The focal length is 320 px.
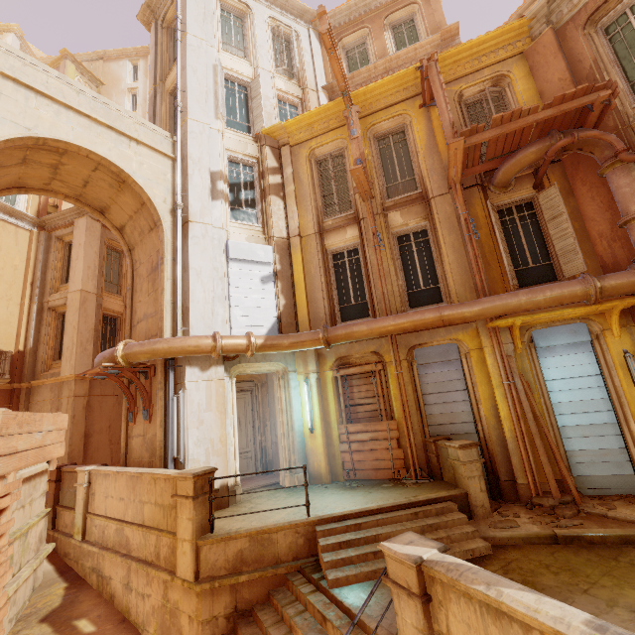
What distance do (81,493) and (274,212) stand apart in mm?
10398

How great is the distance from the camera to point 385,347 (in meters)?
9.36

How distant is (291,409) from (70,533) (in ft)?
24.1

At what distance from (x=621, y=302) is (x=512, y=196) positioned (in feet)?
13.3

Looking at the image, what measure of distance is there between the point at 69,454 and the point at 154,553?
360 inches

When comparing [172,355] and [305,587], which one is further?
[172,355]

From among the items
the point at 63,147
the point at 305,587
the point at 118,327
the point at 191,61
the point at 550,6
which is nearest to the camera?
the point at 305,587

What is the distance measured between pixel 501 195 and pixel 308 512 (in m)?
9.84

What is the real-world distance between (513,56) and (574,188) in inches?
191

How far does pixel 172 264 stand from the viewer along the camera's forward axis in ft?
30.6

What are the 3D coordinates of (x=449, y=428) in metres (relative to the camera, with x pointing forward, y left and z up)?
(8.56, -3.57, -2.98)

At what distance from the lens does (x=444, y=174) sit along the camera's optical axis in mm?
9773

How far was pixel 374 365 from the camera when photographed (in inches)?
365

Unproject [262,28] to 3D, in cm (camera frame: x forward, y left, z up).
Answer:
(1373, 238, 1250)

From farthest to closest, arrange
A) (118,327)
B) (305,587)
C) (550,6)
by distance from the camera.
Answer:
(118,327)
(550,6)
(305,587)

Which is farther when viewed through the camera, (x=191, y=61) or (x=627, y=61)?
(x=191, y=61)

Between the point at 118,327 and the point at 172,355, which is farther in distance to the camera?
the point at 118,327

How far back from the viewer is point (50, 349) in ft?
49.5

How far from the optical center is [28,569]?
7305 millimetres

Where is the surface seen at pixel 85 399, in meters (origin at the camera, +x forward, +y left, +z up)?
(14.05, 10.26, -3.62)

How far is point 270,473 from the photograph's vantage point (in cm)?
1095

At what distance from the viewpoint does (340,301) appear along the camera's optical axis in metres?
10.7

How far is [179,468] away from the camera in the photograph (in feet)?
25.8
